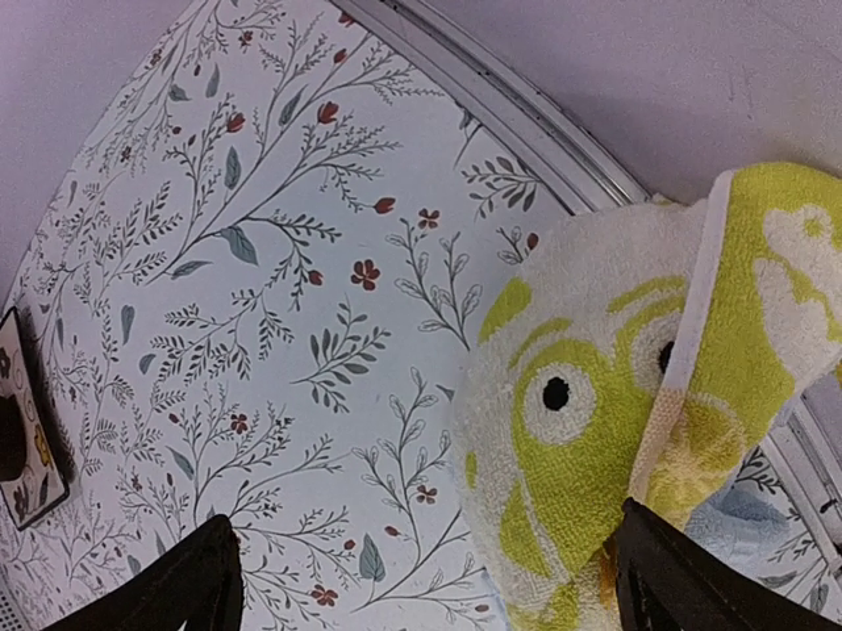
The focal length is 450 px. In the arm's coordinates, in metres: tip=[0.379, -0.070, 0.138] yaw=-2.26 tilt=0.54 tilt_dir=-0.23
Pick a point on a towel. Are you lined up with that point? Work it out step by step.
Towel: pixel (641, 354)
Spot straight below the gripper: (467, 476)
Error right in the image ≈ 0.051 m
Error up in the image ≈ 0.040 m
Image right, in the arm's axes = (cos(yaw), sin(yaw)) = (cos(-2.26), sin(-2.26)) = (-0.636, -0.772)
Image up, in the arm's axes = (-sin(yaw), cos(yaw)) = (0.772, -0.636)
Move = error right × image right + error up × image up = 0.051 × (-0.636, -0.772) + 0.040 × (0.772, -0.636) = (-0.002, -0.065) m
Target = tip + move = (0.379, -0.070) + (-0.002, -0.065) = (0.377, -0.135) m
Length of the move = √((-0.002)² + (-0.065)²) = 0.065 m
Lined up (within 0.02 m)? 0.065 ≥ 0.02, so no
